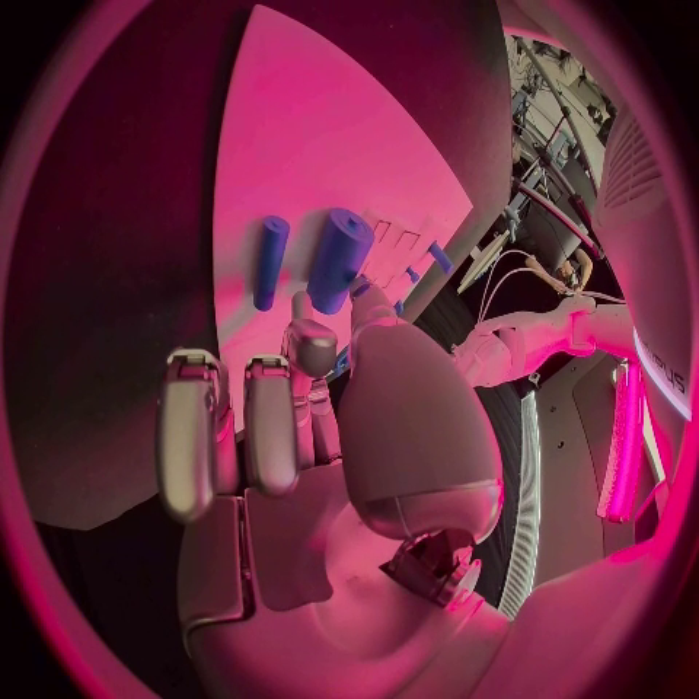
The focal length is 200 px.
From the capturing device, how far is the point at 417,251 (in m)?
0.245

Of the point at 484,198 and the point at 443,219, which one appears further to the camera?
the point at 484,198

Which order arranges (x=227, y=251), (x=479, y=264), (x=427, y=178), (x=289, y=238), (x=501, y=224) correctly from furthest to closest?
(x=479, y=264) > (x=501, y=224) > (x=427, y=178) > (x=289, y=238) > (x=227, y=251)

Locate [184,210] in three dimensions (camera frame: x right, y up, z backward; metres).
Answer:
(-0.072, 0.050, -0.062)

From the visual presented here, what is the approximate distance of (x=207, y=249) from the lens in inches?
3.32

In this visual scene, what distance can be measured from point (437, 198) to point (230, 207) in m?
0.217

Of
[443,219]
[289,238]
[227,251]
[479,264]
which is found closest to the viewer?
[227,251]

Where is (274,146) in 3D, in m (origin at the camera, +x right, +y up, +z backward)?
(-0.032, 0.074, -0.068)

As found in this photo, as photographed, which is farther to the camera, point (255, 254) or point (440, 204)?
point (440, 204)

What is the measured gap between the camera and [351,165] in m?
0.101

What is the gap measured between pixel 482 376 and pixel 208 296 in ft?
1.473

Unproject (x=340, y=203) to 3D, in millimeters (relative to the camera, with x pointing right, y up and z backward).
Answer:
(-3, 79, -118)

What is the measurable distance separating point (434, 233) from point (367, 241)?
19.4 cm

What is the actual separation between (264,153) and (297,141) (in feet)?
0.056

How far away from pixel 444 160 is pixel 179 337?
0.852 feet

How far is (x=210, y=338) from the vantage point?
128 millimetres

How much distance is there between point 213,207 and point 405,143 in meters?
0.131

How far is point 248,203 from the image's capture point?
3.14 inches

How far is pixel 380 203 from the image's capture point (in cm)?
14.2

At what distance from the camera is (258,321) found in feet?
0.486

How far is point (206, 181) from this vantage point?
61mm

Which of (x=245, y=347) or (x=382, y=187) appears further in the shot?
(x=245, y=347)

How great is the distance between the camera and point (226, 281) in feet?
0.335
